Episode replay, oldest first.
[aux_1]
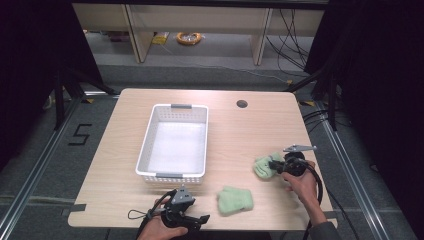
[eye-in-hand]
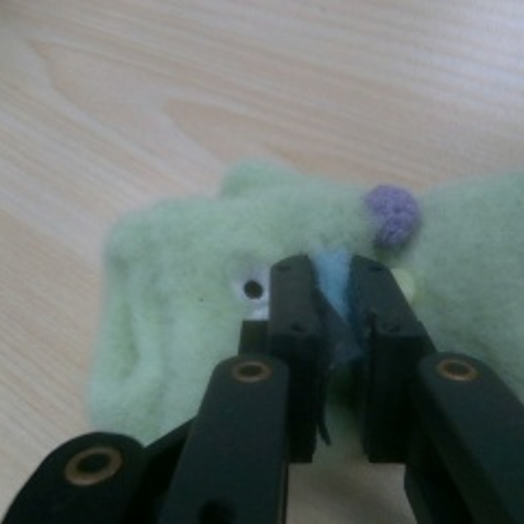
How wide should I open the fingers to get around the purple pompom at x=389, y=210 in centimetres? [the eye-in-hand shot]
1.2 centimetres
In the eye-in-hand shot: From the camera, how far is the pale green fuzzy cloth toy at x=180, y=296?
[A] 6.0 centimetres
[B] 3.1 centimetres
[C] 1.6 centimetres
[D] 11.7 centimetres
D
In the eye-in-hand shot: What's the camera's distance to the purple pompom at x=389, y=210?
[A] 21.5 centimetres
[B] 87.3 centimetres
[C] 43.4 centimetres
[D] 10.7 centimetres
D
